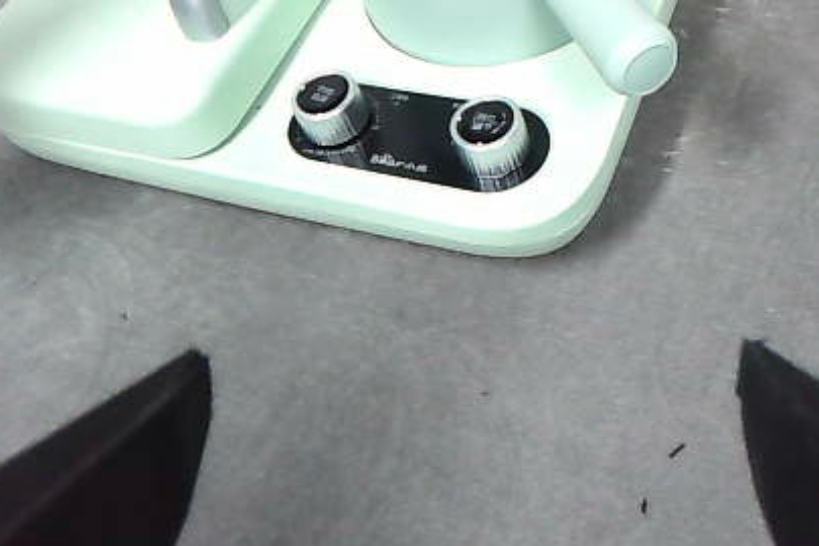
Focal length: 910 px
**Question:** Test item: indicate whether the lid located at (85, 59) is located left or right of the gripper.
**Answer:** Left

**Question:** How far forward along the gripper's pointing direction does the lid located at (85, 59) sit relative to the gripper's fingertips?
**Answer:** 35.5cm

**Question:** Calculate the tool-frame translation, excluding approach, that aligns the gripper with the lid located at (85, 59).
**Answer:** 20.0cm to the left / 5.1cm down

